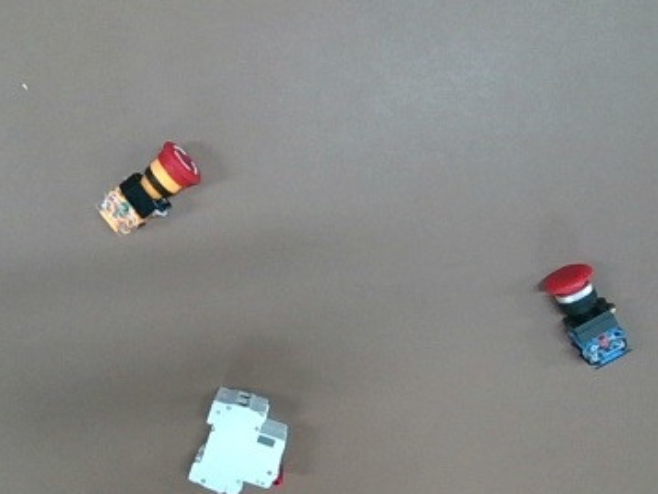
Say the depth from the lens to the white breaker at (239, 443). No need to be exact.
56cm

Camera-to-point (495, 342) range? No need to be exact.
58cm

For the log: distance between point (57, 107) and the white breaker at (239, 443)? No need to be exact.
30cm

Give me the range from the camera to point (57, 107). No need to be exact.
56cm

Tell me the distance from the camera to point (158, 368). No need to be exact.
59cm

